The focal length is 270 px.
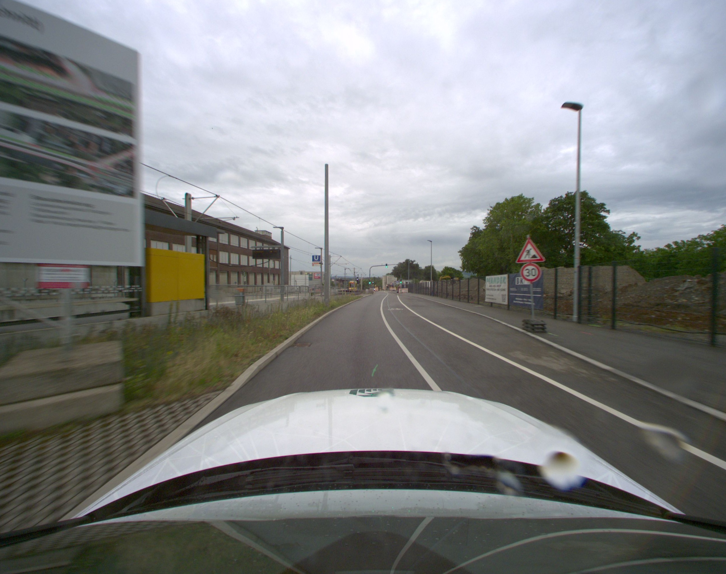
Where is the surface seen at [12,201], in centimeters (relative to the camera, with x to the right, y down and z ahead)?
(-413, -97, 315)

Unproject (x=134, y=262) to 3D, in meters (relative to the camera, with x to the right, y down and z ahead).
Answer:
(-3.33, -0.33, 3.88)

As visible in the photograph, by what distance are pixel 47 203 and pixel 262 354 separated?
12.8 ft

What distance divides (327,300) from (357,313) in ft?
13.8

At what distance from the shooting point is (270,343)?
697cm

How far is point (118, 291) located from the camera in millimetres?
38881

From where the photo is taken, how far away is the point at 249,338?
6883mm

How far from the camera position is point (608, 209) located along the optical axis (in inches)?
2292

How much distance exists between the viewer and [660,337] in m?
6.80

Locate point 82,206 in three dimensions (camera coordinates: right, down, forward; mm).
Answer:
(-3674, -998, 3498)

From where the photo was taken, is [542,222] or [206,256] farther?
[542,222]

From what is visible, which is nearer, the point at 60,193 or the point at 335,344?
the point at 60,193

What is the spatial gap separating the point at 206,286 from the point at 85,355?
22.6 feet

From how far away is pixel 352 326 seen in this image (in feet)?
34.9

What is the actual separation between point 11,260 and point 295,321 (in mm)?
7967

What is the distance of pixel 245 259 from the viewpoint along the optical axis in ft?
231

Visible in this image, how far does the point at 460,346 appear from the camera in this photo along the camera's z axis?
6773mm

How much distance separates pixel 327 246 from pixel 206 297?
33.4 ft

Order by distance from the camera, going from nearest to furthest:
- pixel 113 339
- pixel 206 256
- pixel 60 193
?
pixel 60 193, pixel 113 339, pixel 206 256

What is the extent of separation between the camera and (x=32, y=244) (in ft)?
10.6

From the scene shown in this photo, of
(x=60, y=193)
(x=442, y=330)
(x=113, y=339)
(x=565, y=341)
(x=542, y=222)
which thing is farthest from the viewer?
(x=542, y=222)

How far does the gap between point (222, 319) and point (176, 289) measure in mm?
1656

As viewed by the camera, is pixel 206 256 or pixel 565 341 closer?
pixel 565 341
